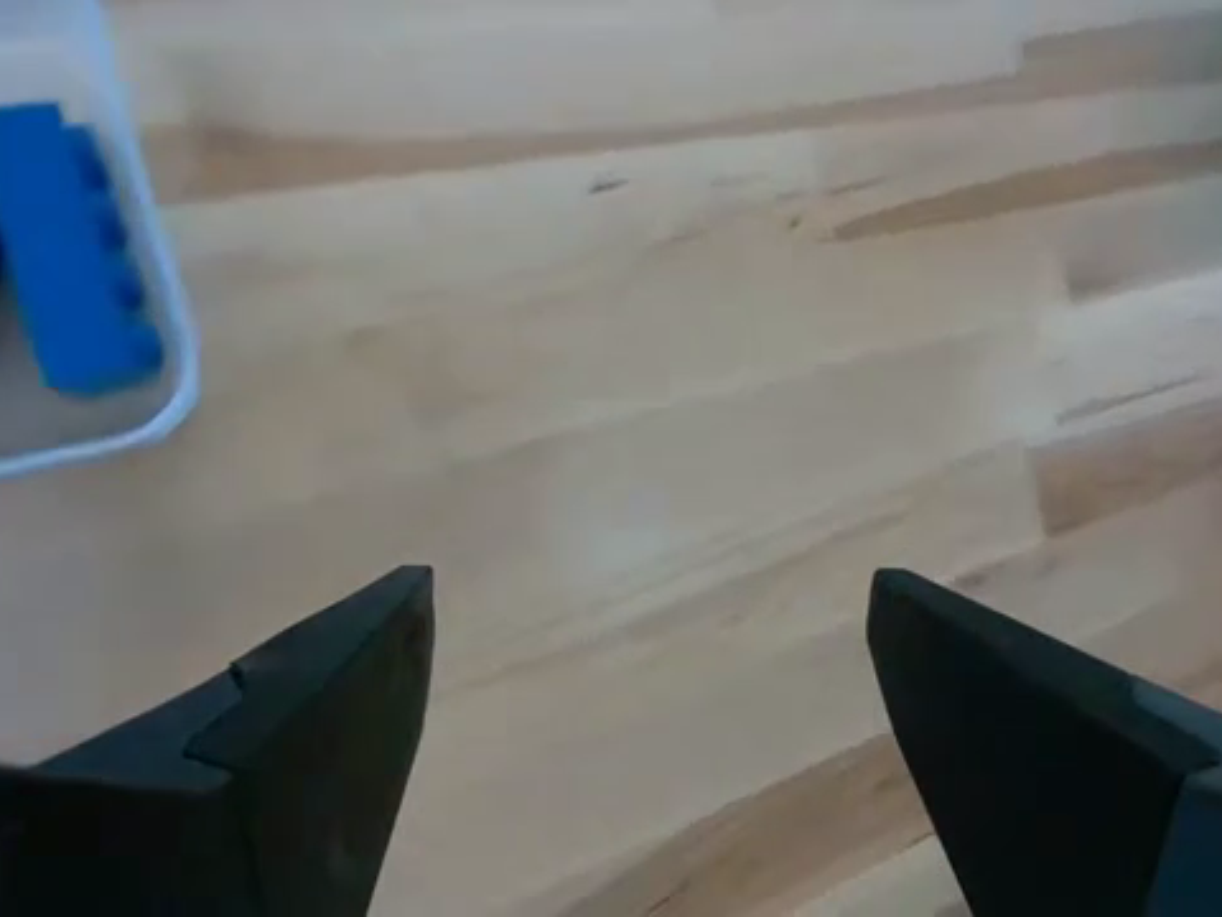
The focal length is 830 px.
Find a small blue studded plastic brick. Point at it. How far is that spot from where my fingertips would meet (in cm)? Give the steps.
Where the fingertips would meet: pixel (670, 610), depth: about 11.0 cm
Small blue studded plastic brick: pixel (75, 281), depth: about 18.6 cm
Ahead = object depth - fingertip depth = 18.6 - 11.0 = 7.6 cm
Right of the fingertips: about -12.8 cm
Down from the fingertips: about -6.1 cm
Straight-line distance = sqrt(ahead^2 + right^2 + down^2) = sqrt(7.6^2 + (-12.8)^2 + (-6.1)^2) = 16.1 cm
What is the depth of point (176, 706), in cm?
6.7
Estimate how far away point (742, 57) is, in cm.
29.5
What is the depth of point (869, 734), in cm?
29.7
